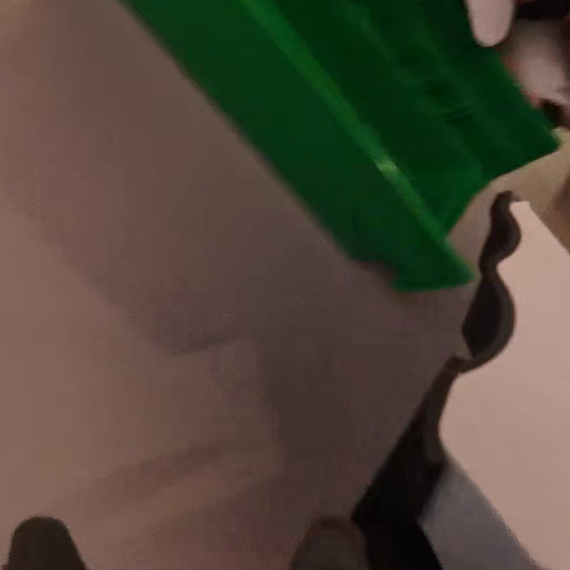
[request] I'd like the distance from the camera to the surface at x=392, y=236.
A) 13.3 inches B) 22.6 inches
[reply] A
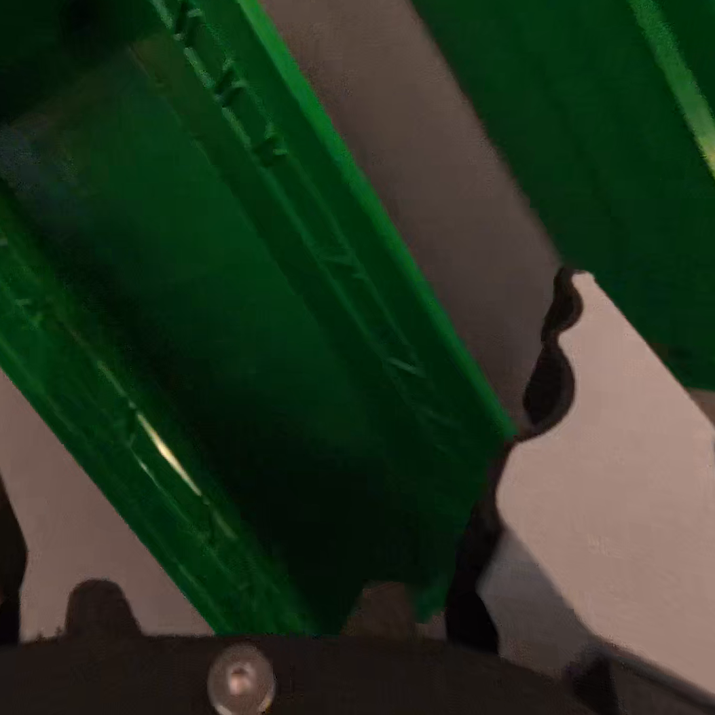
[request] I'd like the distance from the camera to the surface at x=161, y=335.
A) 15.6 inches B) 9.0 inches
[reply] B
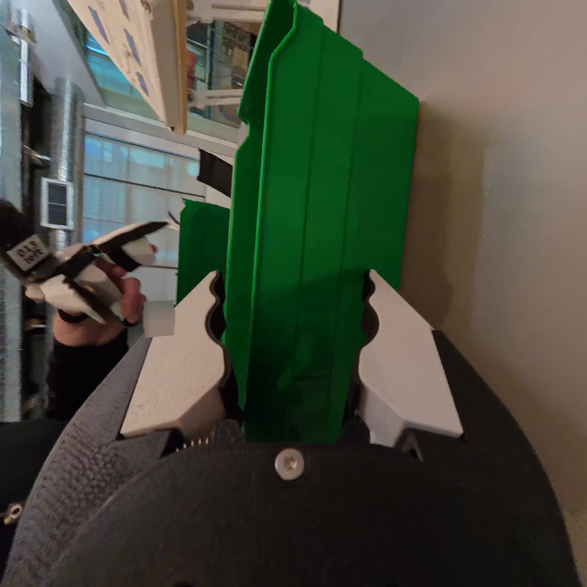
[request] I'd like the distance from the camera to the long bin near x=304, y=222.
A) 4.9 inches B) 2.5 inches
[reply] A
